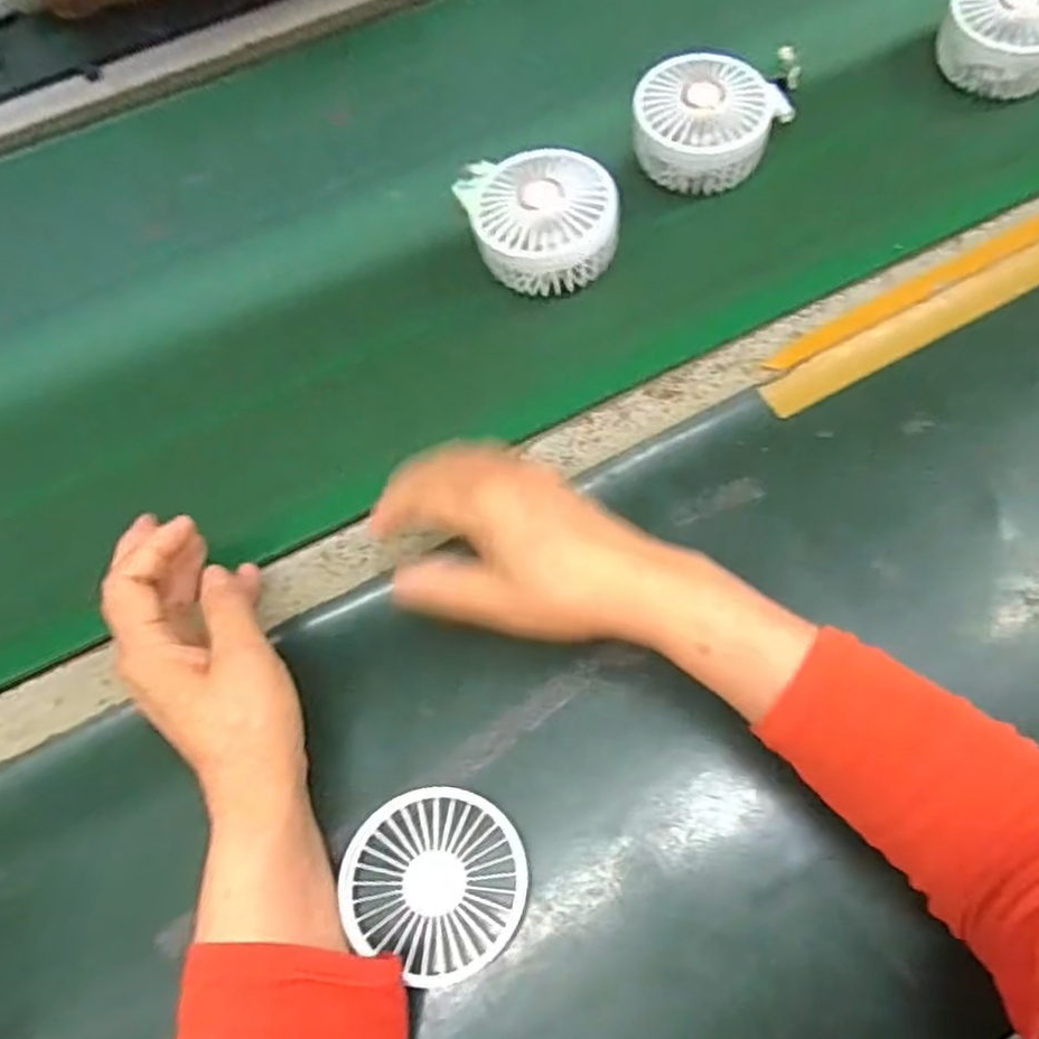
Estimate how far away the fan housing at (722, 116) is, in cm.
50.9
